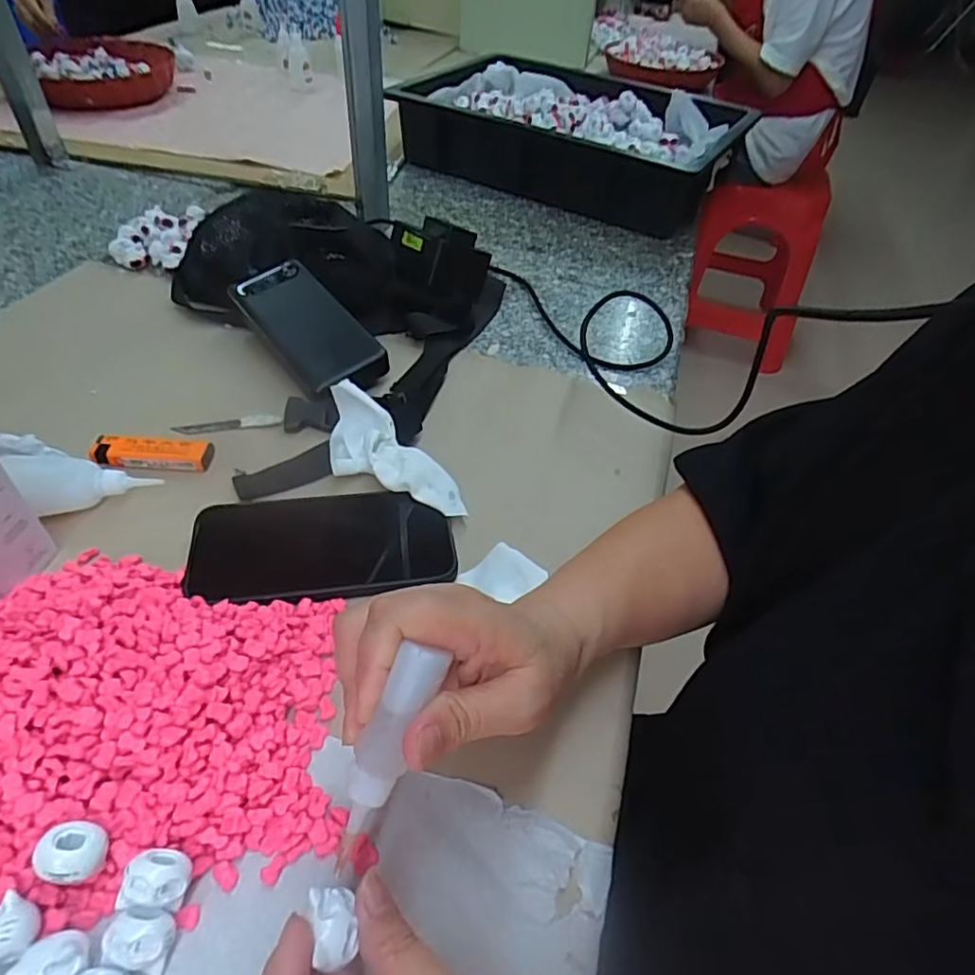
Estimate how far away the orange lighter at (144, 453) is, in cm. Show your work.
Opposite edges: (89, 451), (213, 455)
Physical size ~ 9.0 cm
Size in pixels = sqrt((213 - 89)**2 + (455 - 451)**2) = 124 px
Focal length ~ 610 px
Distance = focal length * physical size / size in pixels = 610 * 9.0 / 124 = 44.3 cm
